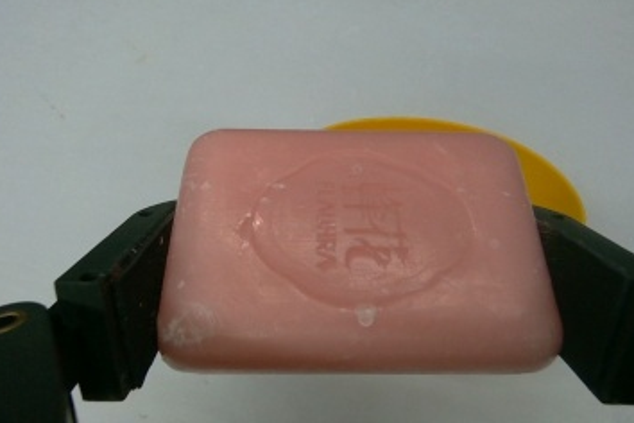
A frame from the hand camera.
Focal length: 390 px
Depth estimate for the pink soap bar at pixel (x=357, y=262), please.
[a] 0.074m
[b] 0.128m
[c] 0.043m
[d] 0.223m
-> a
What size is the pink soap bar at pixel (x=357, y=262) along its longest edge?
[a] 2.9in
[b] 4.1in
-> a
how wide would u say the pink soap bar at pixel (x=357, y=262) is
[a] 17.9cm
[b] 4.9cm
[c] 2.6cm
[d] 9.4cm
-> b
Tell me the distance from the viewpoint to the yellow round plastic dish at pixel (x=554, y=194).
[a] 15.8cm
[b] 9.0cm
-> a
